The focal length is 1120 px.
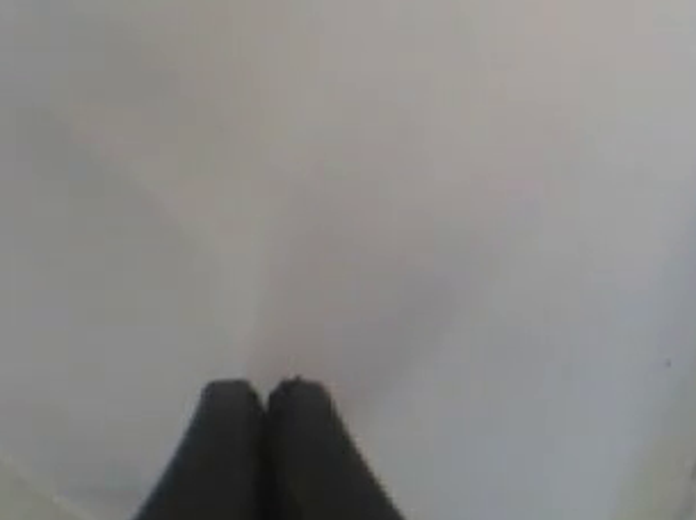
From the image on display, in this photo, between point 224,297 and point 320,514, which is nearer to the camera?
point 320,514

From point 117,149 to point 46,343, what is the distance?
0.078 feet

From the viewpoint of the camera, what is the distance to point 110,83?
129 mm

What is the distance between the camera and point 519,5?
157 millimetres

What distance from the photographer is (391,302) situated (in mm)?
145

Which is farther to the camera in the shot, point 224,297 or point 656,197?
point 656,197

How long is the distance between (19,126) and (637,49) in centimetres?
9.1

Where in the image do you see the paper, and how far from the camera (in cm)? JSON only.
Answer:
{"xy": [274, 35], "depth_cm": 13.9}

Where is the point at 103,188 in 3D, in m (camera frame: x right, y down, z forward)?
(-0.028, -0.008, 0.128)

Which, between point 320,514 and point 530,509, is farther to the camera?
point 530,509

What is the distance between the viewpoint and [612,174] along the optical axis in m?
0.162

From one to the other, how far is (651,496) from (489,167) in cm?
5.0

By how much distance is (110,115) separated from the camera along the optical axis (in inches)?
5.07

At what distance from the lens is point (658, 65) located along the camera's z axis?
0.167 meters

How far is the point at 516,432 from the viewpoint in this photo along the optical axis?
15.1cm

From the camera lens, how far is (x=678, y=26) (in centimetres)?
17.0

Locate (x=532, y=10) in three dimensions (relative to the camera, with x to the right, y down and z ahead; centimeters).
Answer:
(2.6, -3.5, 15.8)
